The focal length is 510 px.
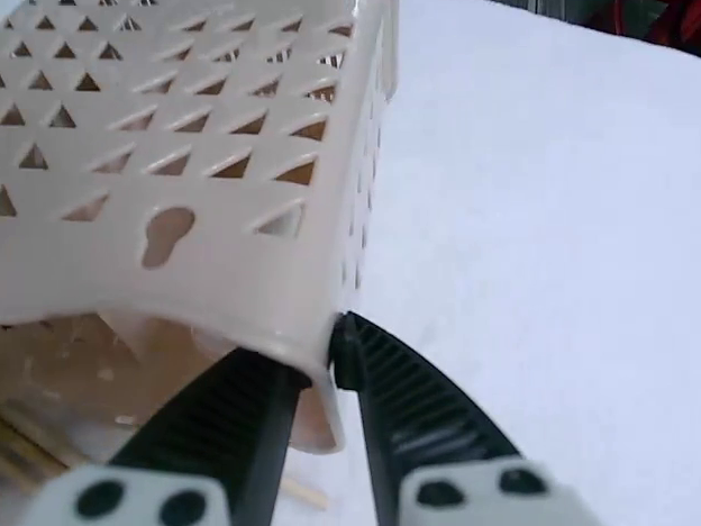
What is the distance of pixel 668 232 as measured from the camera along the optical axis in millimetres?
276

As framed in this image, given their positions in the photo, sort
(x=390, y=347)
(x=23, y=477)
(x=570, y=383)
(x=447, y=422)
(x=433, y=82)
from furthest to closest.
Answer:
1. (x=433, y=82)
2. (x=570, y=383)
3. (x=23, y=477)
4. (x=390, y=347)
5. (x=447, y=422)

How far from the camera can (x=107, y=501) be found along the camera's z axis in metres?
0.072

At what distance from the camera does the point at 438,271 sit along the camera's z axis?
251 millimetres

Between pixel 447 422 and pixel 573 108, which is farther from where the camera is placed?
pixel 573 108

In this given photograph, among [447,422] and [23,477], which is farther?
[23,477]

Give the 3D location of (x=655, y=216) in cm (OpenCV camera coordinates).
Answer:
(16.9, -2.6, 27.9)

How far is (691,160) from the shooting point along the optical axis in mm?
297

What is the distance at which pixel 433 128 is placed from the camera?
28.4 cm

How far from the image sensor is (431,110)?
0.289 m

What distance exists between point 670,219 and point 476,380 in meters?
0.149

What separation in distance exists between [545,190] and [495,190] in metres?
0.028

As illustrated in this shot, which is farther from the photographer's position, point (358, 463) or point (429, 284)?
point (429, 284)

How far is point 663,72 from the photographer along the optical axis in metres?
0.322

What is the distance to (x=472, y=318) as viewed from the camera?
244 mm

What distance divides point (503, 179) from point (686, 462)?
0.161 metres

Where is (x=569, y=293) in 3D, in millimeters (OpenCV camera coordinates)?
(110, 16, 255)

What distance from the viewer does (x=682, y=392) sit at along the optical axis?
24.2 cm

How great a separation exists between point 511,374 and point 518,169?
4.52 inches

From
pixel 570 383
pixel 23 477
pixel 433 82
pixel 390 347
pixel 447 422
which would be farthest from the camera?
pixel 433 82

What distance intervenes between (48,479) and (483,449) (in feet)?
0.608

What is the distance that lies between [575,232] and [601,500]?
130 mm

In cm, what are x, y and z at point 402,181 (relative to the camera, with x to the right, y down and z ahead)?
(2.8, -4.3, 26.8)
